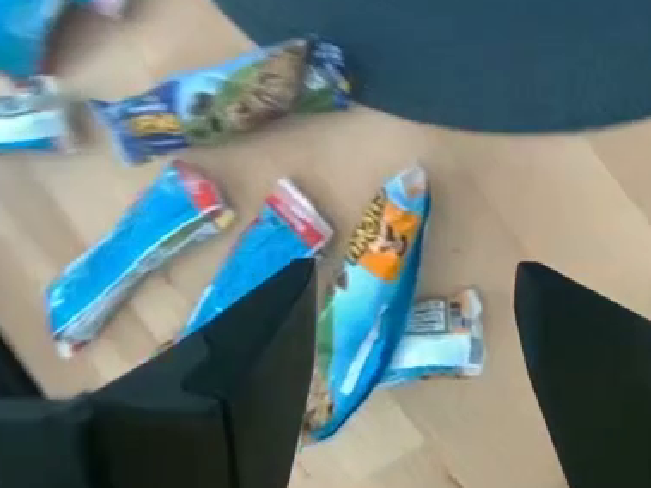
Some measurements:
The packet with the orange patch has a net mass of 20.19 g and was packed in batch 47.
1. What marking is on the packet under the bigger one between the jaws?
a barcode-like block of lines
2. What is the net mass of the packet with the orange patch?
20.19 g
3. Is the blue-and-orange bar at (373,299) beyond where the jaws end up after a 9.5 inches advance along their pointing direction? Yes or no?
No.
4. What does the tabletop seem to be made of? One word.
wood
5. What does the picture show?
Several colorful, mostly blue snack packets lie scattered on a light wooden surface, with dark gripper jaws in the foreground and a dark rounded shape at the top.
